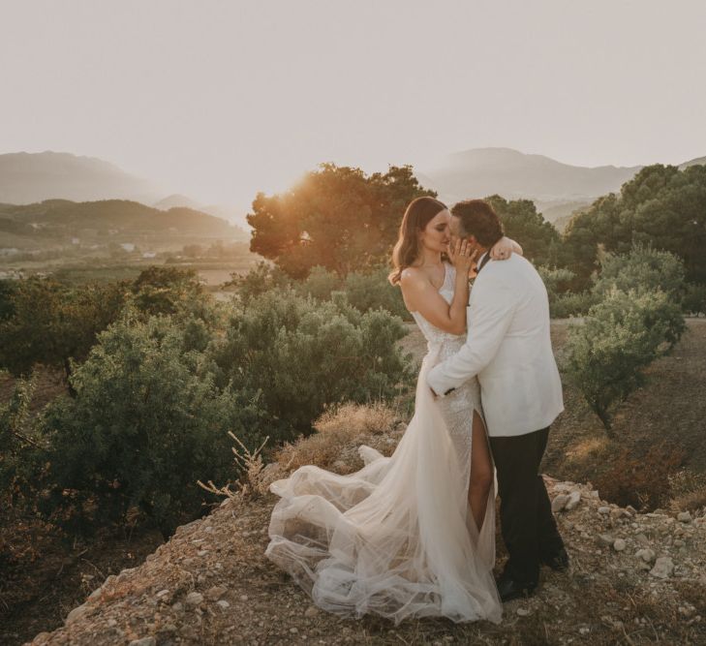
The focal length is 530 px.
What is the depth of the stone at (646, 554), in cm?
408.2
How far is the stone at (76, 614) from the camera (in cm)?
381.8
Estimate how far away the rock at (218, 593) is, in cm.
362.1
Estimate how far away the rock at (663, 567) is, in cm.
392.8
